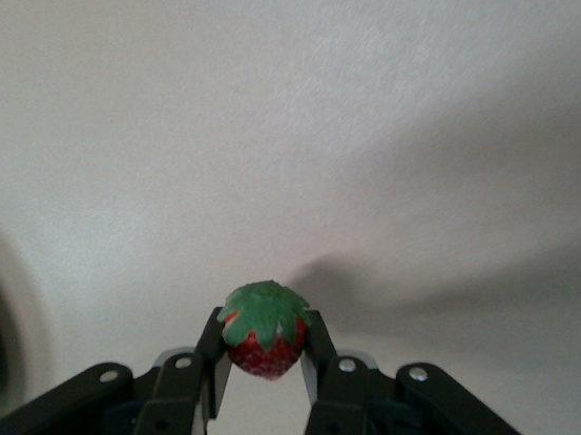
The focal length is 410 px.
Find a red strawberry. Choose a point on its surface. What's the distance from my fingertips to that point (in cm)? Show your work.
Where the fingertips would meet: at (271, 332), depth ≈ 16.4 cm
Red strawberry: at (265, 334), depth ≈ 13.4 cm
Ahead = object depth − fingertip depth = 13.4 − 16.4 = -3.0 cm
Right of the fingertips ≈ 0.0 cm
Down from the fingertips ≈ -1.0 cm
Distance = √(ahead² + right² + down²) = √((-3.0)² + 0.0² + (-1.0)²) = 3.2 cm
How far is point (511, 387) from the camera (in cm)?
15.3
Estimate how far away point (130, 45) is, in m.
0.19
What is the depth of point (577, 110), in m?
0.13
